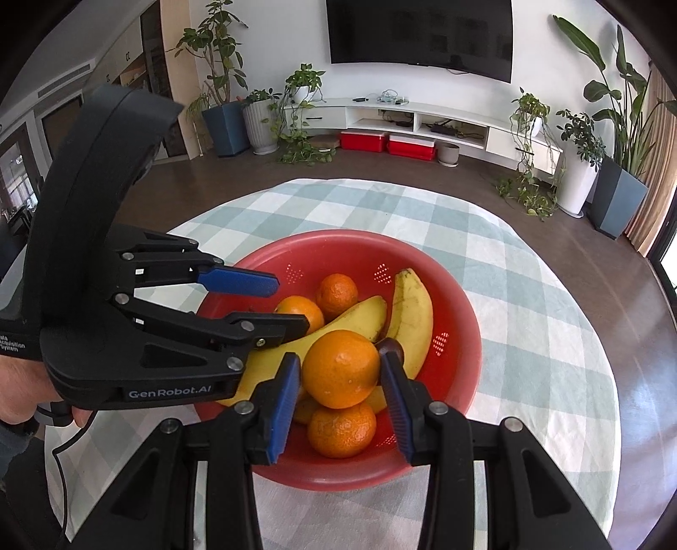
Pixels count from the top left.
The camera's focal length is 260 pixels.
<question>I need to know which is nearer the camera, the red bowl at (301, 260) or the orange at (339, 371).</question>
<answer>the orange</answer>
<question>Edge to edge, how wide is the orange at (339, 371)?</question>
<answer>1.4 inches</answer>
